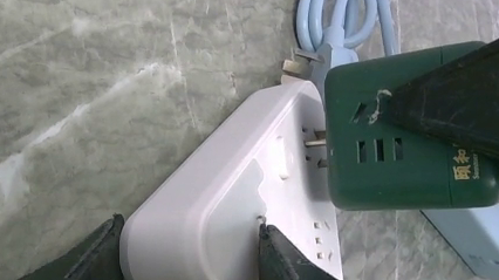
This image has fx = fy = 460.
<question>Which way should the camera pan to bring the green plug at x=401, y=140 to the middle of the frame: left or right?</question>
<answer>right</answer>
<question>Which way would a fan aimed from the green plug at x=401, y=140 at the white power strip at x=225, y=222 push the air, left or right as seen by the camera?</question>
<answer>left</answer>
